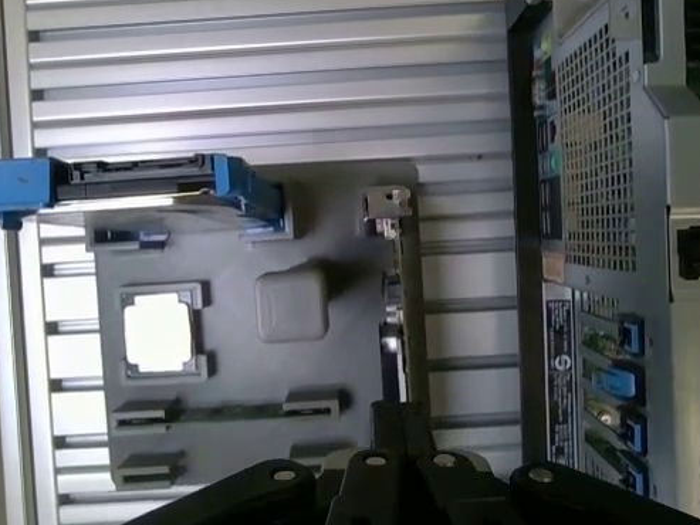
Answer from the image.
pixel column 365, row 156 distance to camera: 37.3 cm.
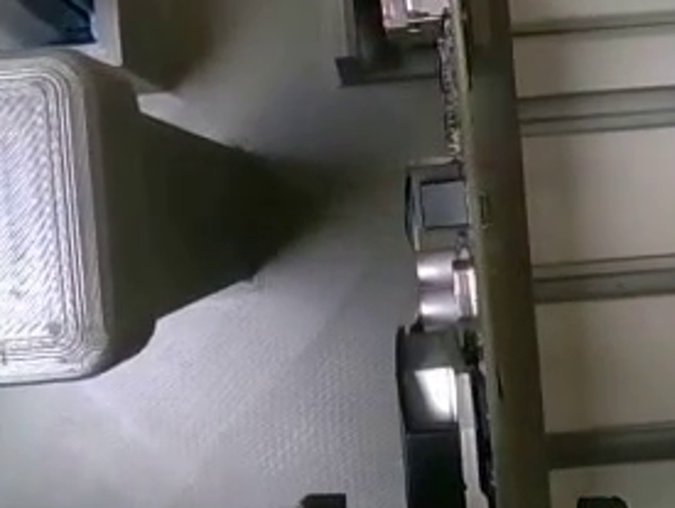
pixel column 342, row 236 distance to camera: 22.0 cm.
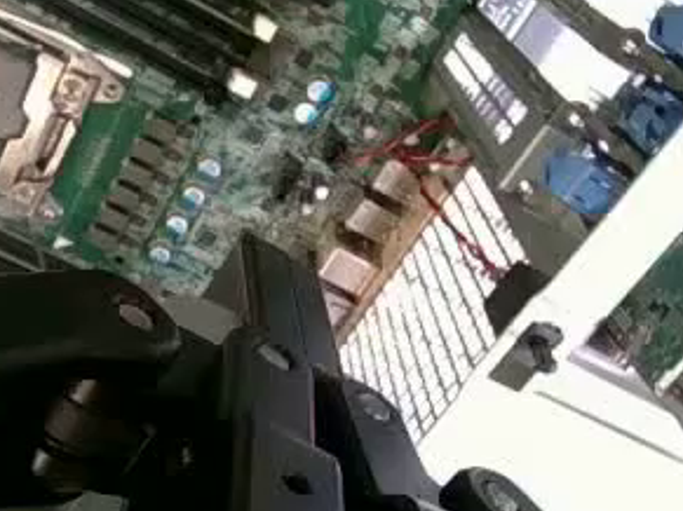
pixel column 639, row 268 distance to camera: 21.4 cm.
